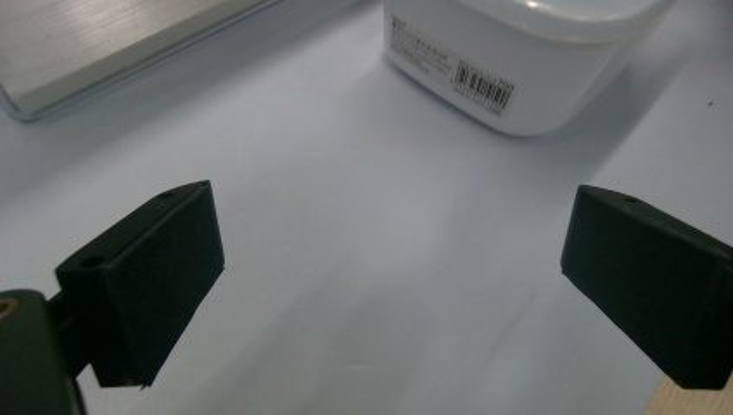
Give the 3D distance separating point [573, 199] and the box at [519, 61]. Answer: roughly 6.2 centimetres
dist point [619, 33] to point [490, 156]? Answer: roughly 6.5 centimetres
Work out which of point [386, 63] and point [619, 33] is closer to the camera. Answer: point [619, 33]
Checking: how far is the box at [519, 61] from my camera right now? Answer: roughly 14.1 centimetres
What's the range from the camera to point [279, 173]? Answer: roughly 16.5 centimetres
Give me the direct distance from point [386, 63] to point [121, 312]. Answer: roughly 18.0 centimetres
